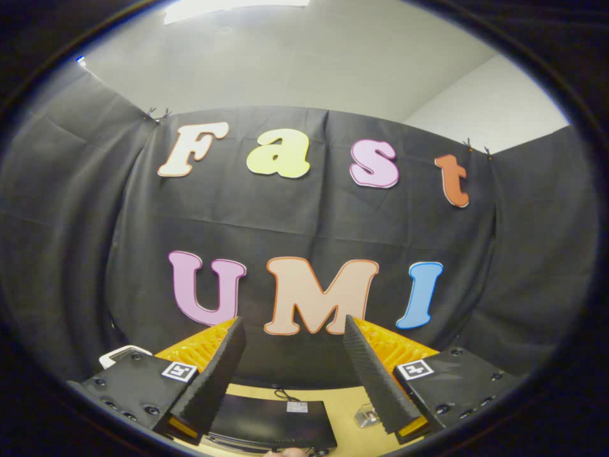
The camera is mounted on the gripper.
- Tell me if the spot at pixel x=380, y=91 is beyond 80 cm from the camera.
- Yep.
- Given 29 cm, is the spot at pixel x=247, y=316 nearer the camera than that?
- Nope.
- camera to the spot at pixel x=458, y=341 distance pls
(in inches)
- 25 in.
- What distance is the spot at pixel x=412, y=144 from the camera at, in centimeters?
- 77 cm.
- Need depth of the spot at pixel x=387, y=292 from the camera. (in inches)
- 25 in.
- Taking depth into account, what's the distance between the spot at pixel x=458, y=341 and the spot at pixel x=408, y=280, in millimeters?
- 537 mm.
